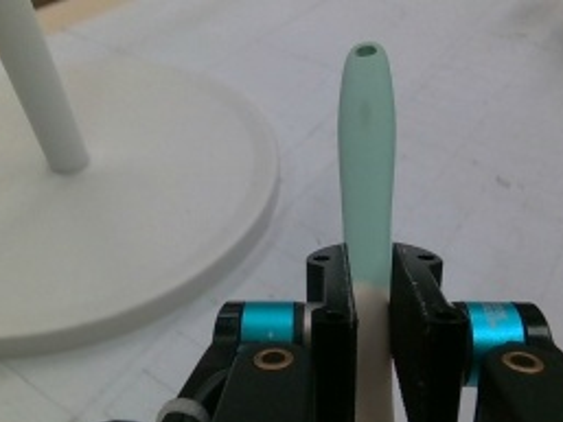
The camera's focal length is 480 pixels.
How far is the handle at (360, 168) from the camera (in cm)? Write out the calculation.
Actual size ≈ 1.3 cm
Opposite edges: (340, 168), (393, 168)
Size in the image = 393 - 340 = 53 px
Distance from the camera = focal length · actual size / size in the image = 480 · 1.3 / 53 = 11.8 cm
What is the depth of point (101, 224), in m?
0.213
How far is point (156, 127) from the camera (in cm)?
26.3
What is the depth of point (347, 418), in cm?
8.0
